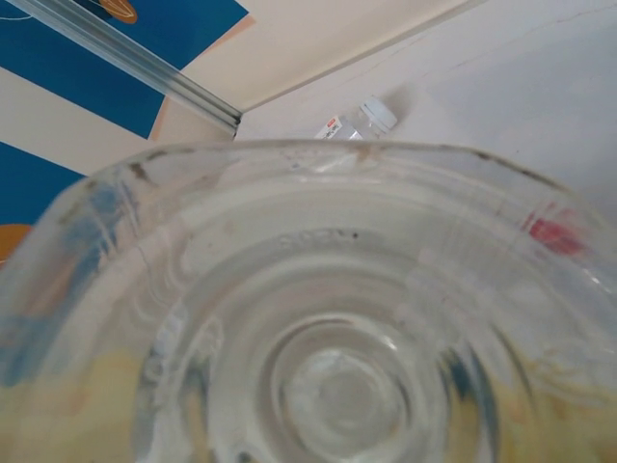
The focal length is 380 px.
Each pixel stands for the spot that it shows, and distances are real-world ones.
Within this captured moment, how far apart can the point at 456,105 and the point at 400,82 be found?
95 mm

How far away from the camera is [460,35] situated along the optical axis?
1.284ft

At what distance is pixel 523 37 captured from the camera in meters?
0.333

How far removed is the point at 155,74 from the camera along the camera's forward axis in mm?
703

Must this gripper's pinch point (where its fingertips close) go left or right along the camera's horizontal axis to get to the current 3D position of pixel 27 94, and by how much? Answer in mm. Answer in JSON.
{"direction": "left", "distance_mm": 440}

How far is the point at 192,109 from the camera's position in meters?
0.765

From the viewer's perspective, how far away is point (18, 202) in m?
0.580

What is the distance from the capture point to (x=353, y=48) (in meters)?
0.537

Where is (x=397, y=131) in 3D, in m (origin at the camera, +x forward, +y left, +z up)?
(0.409, -0.098, 0.108)

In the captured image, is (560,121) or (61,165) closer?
(560,121)

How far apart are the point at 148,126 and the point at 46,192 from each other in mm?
211

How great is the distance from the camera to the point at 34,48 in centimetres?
59.6

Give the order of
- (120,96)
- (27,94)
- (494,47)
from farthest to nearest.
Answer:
(120,96)
(27,94)
(494,47)

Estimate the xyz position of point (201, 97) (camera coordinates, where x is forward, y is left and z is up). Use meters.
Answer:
(0.760, 0.213, 0.269)

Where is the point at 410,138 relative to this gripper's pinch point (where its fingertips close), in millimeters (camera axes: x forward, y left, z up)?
(298, -106, 130)

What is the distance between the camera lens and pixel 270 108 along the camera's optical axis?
2.193 feet

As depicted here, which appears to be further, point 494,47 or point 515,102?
point 494,47

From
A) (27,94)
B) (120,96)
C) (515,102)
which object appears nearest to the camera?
(515,102)

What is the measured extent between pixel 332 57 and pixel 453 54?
0.225 meters

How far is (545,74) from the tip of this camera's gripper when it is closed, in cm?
32.8

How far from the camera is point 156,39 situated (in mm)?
640

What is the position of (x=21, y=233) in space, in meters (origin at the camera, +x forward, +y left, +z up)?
(0.582, 0.442, -0.004)

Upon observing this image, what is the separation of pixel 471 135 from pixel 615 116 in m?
0.103

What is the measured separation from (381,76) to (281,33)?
0.599 ft

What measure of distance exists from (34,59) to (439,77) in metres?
0.616

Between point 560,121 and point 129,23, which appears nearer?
point 560,121
